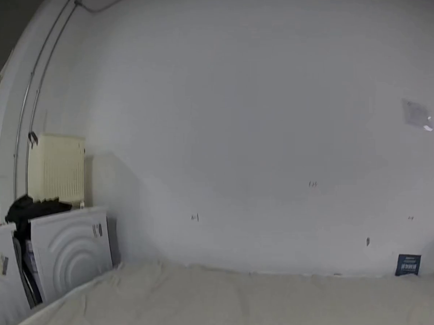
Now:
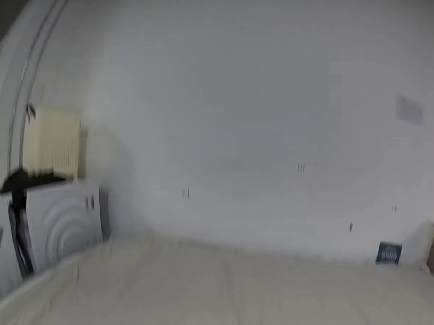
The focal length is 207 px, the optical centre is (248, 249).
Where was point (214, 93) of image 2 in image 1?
[217, 113]
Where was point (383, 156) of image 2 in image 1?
[394, 164]
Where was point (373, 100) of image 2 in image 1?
[378, 106]
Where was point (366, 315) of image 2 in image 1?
out of view
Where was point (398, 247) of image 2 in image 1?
[417, 257]
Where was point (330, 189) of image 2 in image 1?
[344, 203]
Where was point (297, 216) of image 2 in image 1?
[311, 234]
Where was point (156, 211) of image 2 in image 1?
[165, 237]
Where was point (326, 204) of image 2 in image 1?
[341, 219]
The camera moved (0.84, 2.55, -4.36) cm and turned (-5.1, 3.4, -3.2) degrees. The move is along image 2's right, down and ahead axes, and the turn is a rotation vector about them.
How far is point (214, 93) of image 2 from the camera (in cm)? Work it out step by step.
Same point in image 1: (217, 113)
Lens distortion: too large to triangulate
Estimated depth ≈ 94.8 cm
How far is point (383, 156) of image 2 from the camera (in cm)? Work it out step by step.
Same point in image 1: (394, 164)
Lens distortion: too large to triangulate
Estimated depth ≈ 95.6 cm
